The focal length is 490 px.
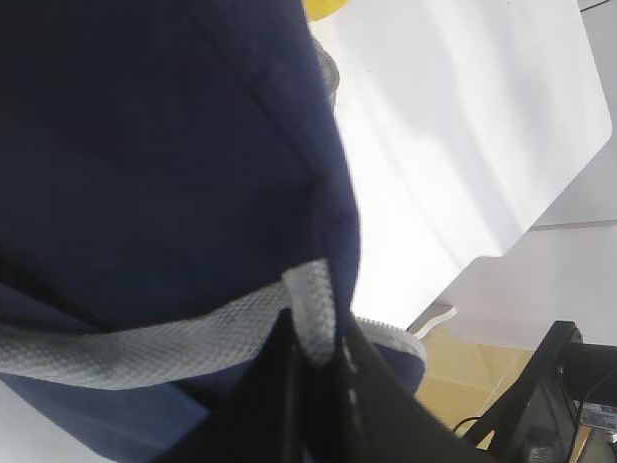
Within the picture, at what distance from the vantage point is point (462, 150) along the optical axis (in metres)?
0.51

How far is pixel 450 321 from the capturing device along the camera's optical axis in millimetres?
1504

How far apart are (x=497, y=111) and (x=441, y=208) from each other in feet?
0.54

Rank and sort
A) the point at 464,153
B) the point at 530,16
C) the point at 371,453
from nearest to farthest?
the point at 371,453 < the point at 464,153 < the point at 530,16

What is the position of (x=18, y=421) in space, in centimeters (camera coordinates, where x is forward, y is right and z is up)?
(25.1, -14.5, -9.5)

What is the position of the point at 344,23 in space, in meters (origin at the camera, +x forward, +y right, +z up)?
(0.415, 0.031, 0.177)

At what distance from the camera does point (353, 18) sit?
42.2cm

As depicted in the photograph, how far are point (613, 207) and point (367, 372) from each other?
1.04m

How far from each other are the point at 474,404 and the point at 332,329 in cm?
178.5

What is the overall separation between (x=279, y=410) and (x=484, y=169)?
0.51 m

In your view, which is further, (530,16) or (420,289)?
(530,16)

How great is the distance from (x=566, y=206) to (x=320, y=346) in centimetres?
106.1

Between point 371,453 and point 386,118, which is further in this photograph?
point 386,118

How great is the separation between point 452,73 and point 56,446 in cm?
46.8

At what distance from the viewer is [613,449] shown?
626 mm

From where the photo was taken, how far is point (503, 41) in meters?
0.58

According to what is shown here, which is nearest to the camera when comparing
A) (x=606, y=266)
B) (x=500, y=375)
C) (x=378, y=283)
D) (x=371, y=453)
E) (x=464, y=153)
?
(x=371, y=453)

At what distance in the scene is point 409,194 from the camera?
455 mm

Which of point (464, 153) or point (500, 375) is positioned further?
point (500, 375)

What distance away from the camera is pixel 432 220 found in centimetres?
47.4

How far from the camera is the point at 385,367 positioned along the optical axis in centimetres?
9.0

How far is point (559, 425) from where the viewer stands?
23.38 inches

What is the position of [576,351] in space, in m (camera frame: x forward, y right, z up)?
(0.606, 0.324, -0.145)
